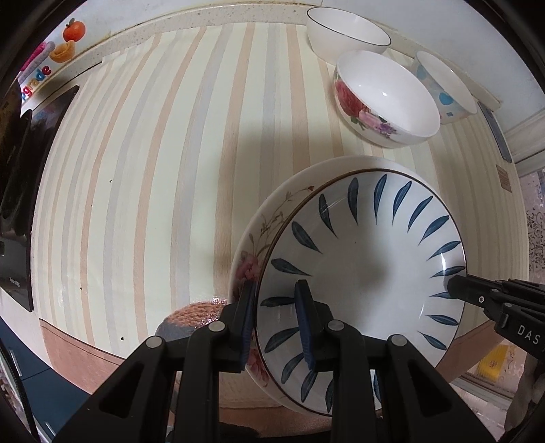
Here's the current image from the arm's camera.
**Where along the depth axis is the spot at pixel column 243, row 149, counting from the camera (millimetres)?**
Estimated at 178 mm.

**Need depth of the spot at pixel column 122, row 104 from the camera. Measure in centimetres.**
About 17.6 cm from the camera.

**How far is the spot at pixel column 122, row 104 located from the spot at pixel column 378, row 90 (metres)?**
I get 0.329 m.

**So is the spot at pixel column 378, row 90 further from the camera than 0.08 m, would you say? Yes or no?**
yes

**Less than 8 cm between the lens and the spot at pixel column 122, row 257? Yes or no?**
no

